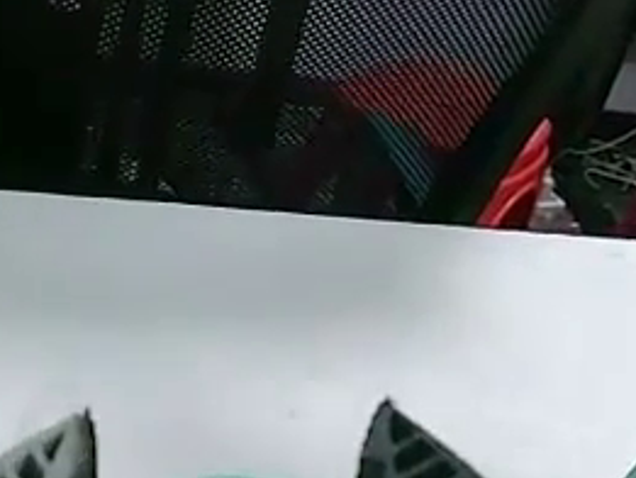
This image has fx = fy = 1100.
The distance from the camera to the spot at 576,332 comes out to 0.493 m.
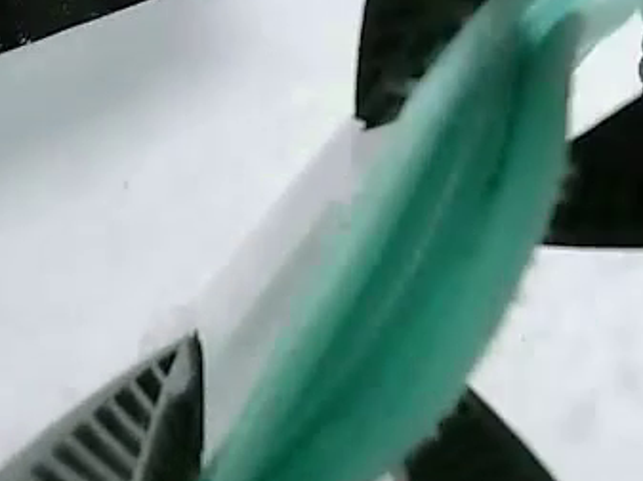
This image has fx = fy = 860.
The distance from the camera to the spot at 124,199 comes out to 0.458 m.
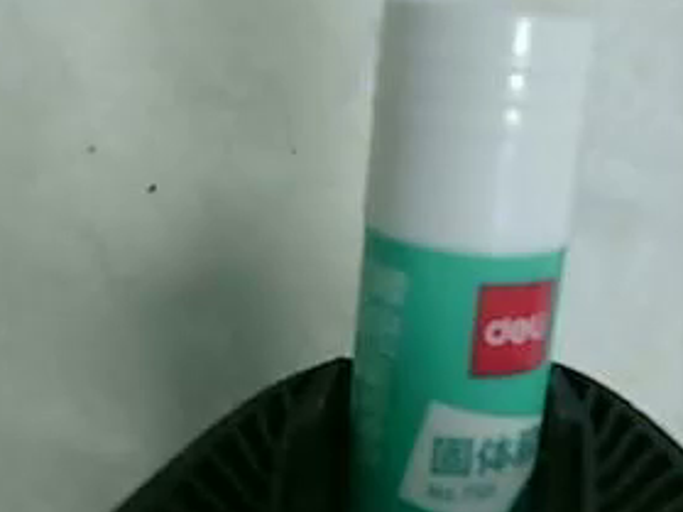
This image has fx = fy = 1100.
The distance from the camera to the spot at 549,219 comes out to 0.113 m.
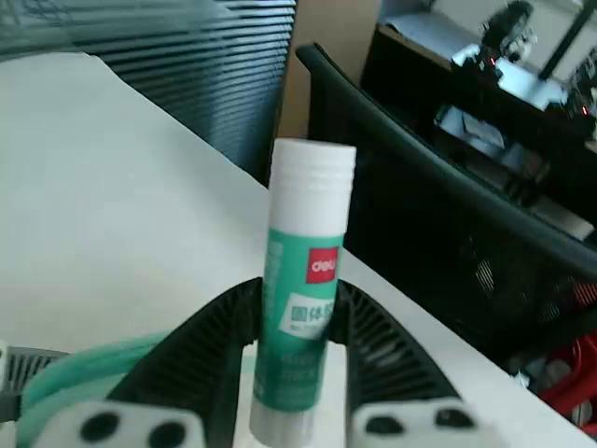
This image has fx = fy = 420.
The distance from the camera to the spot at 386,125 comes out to 0.479 m.
